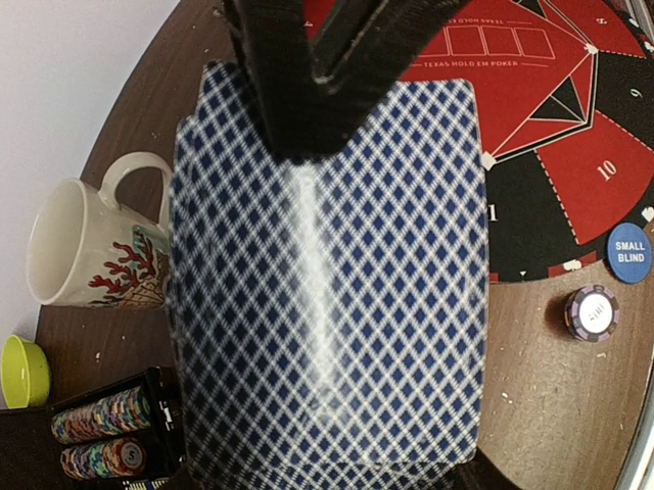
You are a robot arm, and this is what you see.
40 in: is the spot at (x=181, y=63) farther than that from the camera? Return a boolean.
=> False
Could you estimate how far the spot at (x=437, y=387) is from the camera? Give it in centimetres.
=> About 6.0 cm
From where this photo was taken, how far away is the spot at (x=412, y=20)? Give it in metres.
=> About 0.049 m
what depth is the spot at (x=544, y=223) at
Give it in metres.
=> About 0.232 m
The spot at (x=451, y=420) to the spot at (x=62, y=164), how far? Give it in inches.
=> About 21.7 in
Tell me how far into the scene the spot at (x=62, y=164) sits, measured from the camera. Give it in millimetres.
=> About 378 mm
